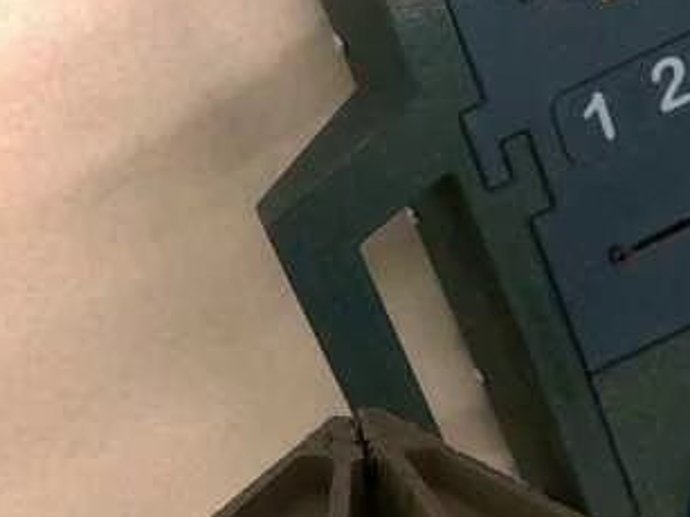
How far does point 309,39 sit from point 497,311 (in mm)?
97

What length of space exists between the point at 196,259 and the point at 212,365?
1.26 inches

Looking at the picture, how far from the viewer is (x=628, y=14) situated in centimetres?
18.2

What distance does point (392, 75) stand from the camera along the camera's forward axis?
0.621 feet

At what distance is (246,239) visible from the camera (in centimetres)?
27.0

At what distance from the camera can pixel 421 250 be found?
0.913 ft

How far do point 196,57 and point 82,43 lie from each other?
0.029m

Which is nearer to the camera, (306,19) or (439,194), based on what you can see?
(439,194)

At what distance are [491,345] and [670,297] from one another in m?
0.041

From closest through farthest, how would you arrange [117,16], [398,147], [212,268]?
[398,147] < [117,16] < [212,268]

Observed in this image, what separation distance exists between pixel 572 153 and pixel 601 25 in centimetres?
2.4

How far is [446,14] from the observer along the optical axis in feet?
0.577

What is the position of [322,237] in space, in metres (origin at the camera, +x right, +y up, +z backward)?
(-0.004, 0.004, -0.183)

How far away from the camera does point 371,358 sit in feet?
0.630

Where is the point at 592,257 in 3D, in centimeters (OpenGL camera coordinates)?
(4.8, 0.0, -19.5)

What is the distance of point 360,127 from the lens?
190 mm

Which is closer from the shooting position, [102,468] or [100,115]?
[100,115]

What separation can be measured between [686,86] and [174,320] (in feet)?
0.491

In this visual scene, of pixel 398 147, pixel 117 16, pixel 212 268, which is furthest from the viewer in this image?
pixel 212 268

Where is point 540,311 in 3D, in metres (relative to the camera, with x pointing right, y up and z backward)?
(0.039, -0.011, -0.196)

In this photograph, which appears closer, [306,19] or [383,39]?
[383,39]

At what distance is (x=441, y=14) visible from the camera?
0.576ft

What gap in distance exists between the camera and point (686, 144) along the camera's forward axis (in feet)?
0.629
